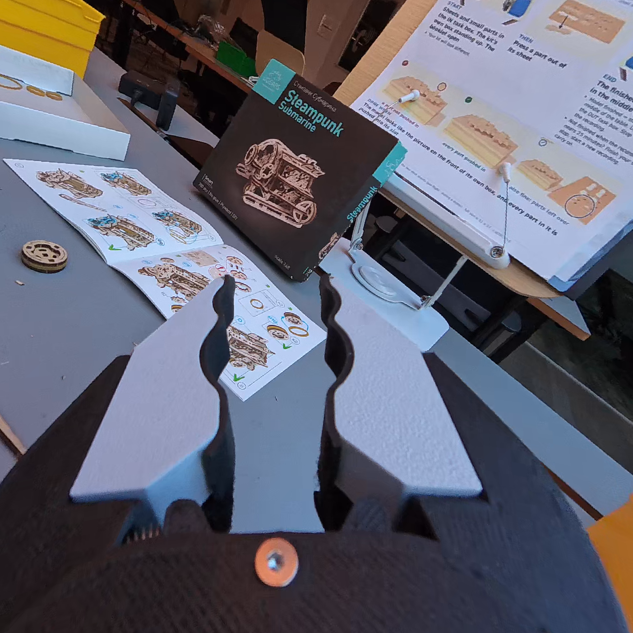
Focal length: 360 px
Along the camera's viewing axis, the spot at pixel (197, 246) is 35.4 cm out.
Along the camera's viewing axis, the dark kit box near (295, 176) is 38.9 cm out.
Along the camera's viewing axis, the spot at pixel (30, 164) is 30.7 cm out.
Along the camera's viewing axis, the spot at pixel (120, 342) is 22.2 cm out.
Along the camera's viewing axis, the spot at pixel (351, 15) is 438.1 cm out.
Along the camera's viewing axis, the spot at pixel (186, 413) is 7.5 cm out.
